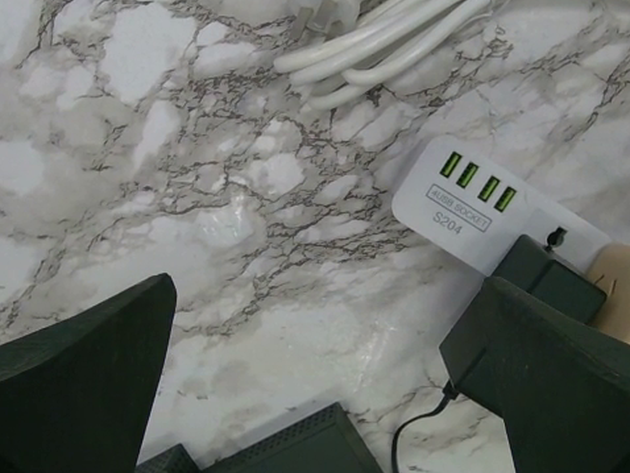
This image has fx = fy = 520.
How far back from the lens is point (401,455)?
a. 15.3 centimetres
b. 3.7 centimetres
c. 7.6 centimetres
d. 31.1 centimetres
d. 31.1 centimetres
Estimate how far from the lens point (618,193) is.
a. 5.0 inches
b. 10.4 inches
b. 10.4 inches
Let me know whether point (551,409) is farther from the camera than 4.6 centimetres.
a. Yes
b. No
a. Yes
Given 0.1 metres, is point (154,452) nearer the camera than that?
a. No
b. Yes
a. No
